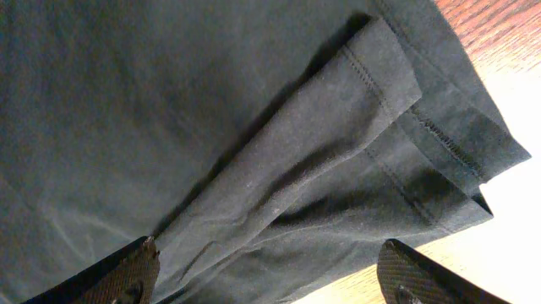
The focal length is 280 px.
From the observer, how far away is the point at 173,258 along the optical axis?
24.0 centimetres

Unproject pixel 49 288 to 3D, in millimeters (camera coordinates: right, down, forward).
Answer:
(-241, 152, 299)

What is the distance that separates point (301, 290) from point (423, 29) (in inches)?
7.89

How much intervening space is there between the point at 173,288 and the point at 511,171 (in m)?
0.274

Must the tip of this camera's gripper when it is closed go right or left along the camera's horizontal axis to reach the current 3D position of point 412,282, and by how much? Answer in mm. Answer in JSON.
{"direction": "right", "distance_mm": 40}

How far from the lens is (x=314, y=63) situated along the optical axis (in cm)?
17.0

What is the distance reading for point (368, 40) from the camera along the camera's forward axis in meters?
0.148

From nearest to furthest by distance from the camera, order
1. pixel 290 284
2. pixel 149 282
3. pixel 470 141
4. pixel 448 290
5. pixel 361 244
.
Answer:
1. pixel 448 290
2. pixel 149 282
3. pixel 470 141
4. pixel 361 244
5. pixel 290 284

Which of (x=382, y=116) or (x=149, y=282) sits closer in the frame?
(x=149, y=282)

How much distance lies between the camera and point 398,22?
154 mm

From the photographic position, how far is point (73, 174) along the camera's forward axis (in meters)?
0.243

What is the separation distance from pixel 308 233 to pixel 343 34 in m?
0.136

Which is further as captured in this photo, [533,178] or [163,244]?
[163,244]

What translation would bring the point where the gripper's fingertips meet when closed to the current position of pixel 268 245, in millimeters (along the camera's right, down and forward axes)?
(0, 38, 118)

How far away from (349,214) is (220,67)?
13.1cm

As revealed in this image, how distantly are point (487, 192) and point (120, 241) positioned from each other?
0.291 metres

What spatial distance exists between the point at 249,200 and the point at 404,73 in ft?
0.423

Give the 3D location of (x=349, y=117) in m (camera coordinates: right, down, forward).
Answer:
(0.050, -0.020, 0.168)

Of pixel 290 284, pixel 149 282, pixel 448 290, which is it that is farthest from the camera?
pixel 290 284

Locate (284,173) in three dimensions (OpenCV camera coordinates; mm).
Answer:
(11, 15, 185)

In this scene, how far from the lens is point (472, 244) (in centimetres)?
17.8

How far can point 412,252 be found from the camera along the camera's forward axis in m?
0.079

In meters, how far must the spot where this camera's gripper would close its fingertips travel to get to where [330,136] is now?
0.096

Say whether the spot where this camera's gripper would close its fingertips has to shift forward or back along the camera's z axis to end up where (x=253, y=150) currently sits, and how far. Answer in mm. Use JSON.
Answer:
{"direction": "forward", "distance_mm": 91}

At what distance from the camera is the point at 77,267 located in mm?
278

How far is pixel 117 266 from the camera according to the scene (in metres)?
0.070
